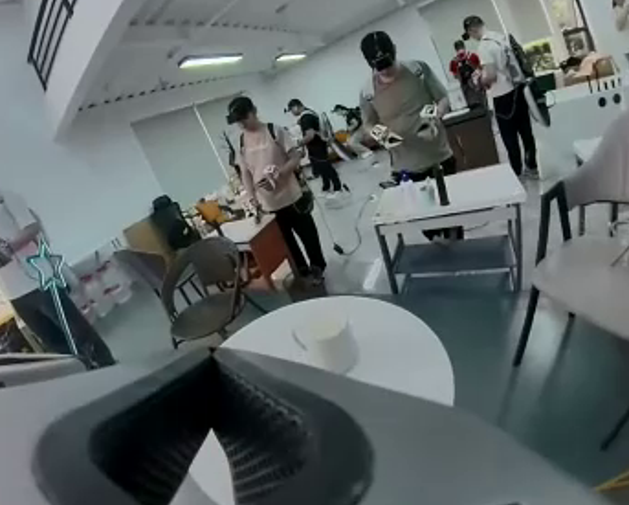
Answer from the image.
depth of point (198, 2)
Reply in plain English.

In camera coordinates, point (198, 2) has a depth of 1.97m.

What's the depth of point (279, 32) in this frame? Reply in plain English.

The depth of point (279, 32) is 3.81m.

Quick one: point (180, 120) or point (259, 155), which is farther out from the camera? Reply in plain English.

Of the pair point (259, 155) and point (180, 120), the one farther out is point (180, 120).

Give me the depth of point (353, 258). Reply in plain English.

In camera coordinates, point (353, 258) has a depth of 2.73m.

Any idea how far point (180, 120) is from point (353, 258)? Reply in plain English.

The distance separating point (180, 120) and point (353, 258) is roughly 4.10m.

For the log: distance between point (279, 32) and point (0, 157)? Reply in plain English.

The estimated distance from point (0, 157) to point (279, 32) is 4.73m.

